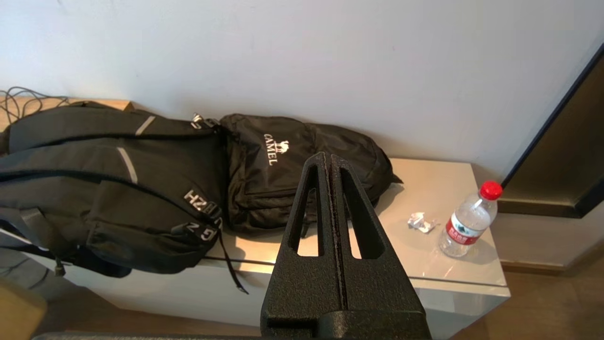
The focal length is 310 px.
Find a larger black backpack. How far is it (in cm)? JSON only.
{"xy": [114, 174], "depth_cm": 52.6}
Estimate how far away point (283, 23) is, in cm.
60.8
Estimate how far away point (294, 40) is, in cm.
63.1
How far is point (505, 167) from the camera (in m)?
0.833
